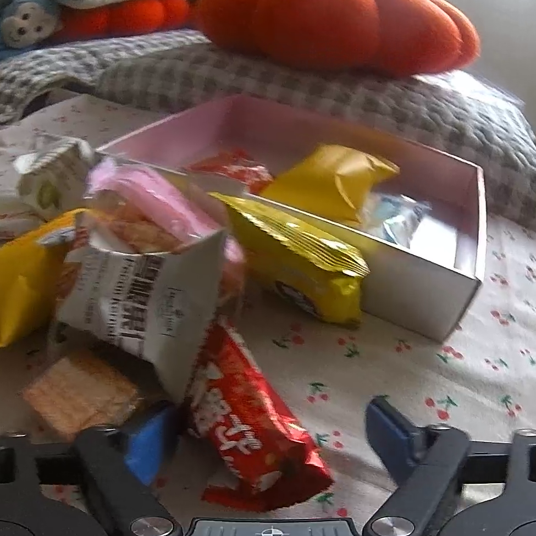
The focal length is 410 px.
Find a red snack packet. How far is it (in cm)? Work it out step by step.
Pixel: (237, 165)
Endpoints: (207, 157), (273, 180)
Apparent size = sqrt((273 - 207)^2 + (180 - 157)^2) = 70 px
True size ≈ 4.9 cm
Depth = focal length * true size / apparent size = 410 * 4.9 / 70 = 28.7 cm
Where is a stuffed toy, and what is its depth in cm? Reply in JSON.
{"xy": [310, 16], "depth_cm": 33.4}
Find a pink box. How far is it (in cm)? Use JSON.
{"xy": [420, 289], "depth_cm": 19.9}
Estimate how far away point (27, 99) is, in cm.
39.4
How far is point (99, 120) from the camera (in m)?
0.42
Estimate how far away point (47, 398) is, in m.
0.14
